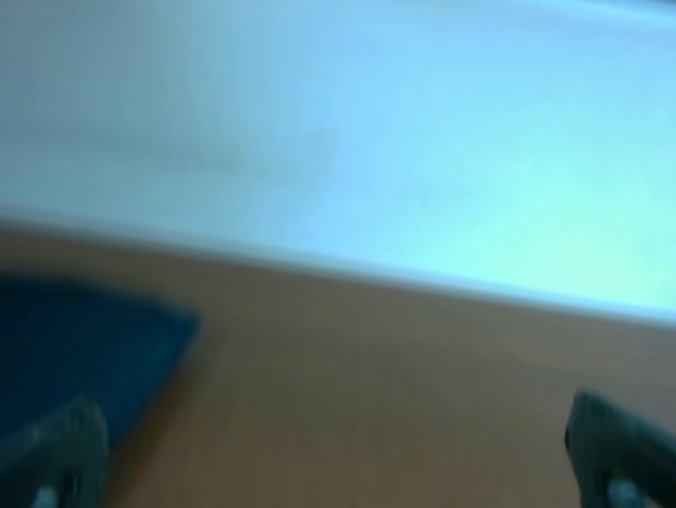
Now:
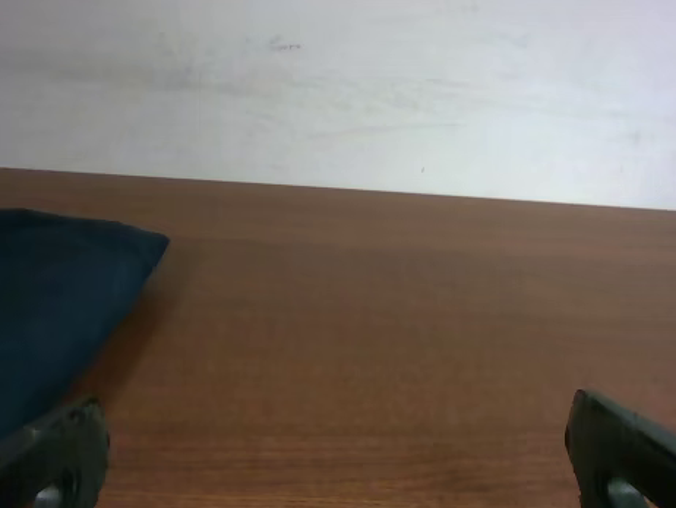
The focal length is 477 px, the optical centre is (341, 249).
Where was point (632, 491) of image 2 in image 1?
on the gripper
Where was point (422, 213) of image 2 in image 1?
[437, 306]
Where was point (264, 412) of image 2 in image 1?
[274, 506]
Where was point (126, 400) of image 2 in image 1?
[149, 481]
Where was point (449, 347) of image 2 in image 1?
[454, 454]
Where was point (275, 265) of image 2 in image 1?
[295, 351]
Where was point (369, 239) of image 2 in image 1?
[385, 331]
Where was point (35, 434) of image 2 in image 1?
on the gripper
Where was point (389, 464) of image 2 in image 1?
out of view
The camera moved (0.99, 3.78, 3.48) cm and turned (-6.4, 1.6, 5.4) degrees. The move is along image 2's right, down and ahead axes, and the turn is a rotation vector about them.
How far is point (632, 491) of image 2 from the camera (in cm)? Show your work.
Match in image 1: it moves with the camera, so can't triangulate
Depth by eye ≈ 8.1 cm
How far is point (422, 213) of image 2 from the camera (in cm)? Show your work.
Match in image 1: (437, 306)
Lens distortion: small
Without the rotation = (437, 306) rotated by (6.4, -1.6, -5.4) degrees = (425, 244)
Parallax in y = 244 - 213 = 31 px
Pixels from centre = 244 - 249 = -5 px
Depth = (focal length × move down - pixels from centre × move ahead) / parallax = (477 × 3.78 - (-5) × 3.48) / 31 = (1803.06 - (-17.4)) / 31 = 1820.46 / 31 = 58.7 cm
